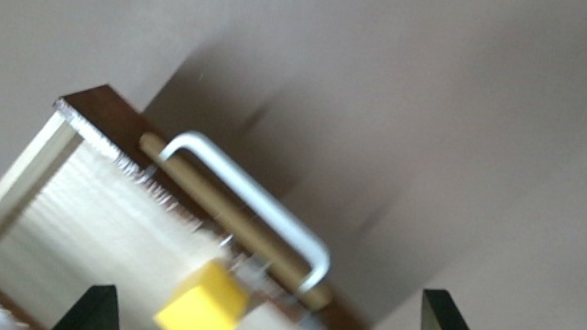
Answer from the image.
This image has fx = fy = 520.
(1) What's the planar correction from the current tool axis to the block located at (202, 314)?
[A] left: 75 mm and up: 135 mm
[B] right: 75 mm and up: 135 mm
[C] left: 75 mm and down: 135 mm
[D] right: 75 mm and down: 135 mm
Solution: C
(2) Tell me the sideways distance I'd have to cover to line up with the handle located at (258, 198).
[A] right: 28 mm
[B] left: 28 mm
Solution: B
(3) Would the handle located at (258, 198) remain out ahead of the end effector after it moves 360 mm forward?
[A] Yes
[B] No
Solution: B
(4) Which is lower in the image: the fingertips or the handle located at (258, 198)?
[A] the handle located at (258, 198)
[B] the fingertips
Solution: B
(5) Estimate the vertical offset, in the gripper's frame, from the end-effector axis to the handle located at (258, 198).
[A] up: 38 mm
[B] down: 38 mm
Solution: B
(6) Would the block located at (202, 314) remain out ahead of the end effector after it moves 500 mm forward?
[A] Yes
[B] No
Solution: B
